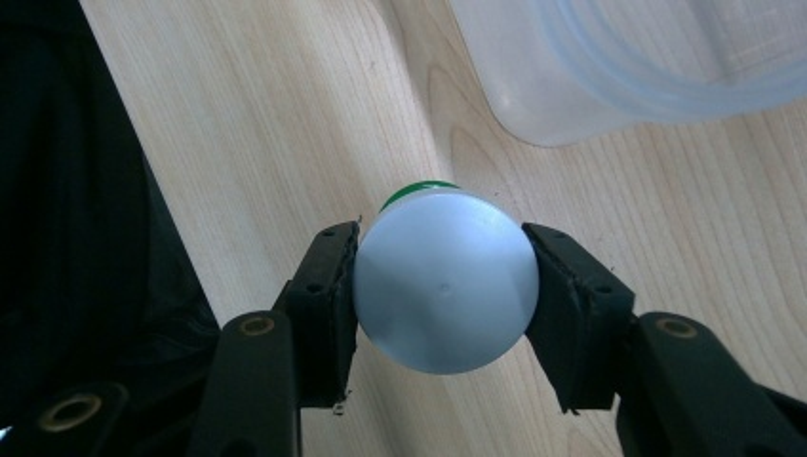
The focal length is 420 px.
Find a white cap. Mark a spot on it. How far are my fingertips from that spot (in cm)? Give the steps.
Where the fingertips would meet: pixel (435, 252), depth: about 11.2 cm
White cap: pixel (446, 263), depth: about 8.4 cm
Ahead = object depth - fingertip depth = 8.4 - 11.2 = -2.8 cm
Right of the fingertips: about 0.0 cm
Down from the fingertips: about 0.1 cm
Distance = sqrt(ahead^2 + right^2 + down^2) = sqrt((-2.8)^2 + 0.0^2 + 0.1^2) = 2.8 cm
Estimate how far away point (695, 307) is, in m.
0.18
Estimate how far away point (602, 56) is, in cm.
8.2
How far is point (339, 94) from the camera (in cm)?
18.1
